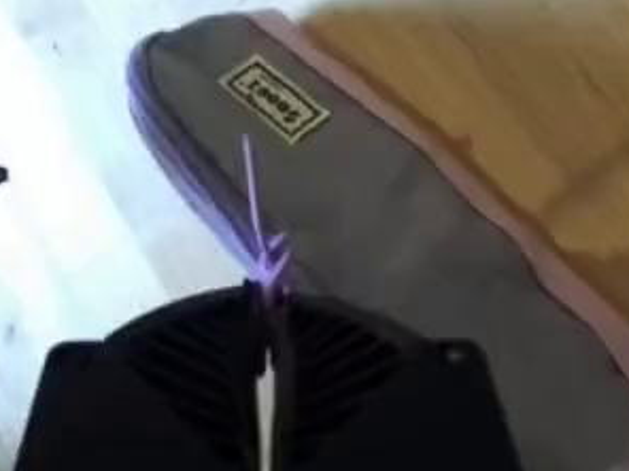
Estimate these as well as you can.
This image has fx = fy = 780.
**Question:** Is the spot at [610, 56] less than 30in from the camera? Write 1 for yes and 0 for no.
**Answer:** 1

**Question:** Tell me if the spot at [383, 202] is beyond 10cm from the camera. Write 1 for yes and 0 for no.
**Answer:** 1

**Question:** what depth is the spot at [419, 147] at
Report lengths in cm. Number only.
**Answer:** 28.4

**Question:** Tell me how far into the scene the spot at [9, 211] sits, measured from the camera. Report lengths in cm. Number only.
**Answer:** 42.8

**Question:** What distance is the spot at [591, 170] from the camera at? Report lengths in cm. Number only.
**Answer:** 29.1

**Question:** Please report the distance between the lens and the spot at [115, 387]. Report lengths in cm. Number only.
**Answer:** 13.5

